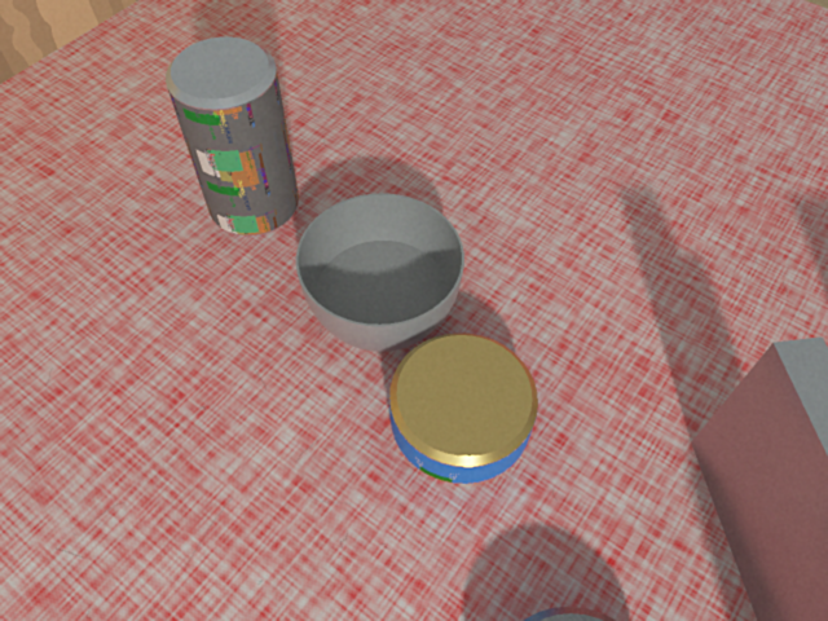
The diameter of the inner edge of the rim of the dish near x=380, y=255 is 103 millimetres.
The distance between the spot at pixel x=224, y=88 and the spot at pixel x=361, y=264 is 145 millimetres.
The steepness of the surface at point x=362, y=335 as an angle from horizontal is 84 deg.
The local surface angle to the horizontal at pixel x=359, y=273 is 0 deg.
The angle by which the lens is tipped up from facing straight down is 34 deg.
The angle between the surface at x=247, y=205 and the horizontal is 90 deg.
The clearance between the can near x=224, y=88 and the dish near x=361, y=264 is 40 millimetres.
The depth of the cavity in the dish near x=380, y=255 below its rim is 39 millimetres.
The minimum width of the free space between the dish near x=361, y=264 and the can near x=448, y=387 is 9 millimetres.
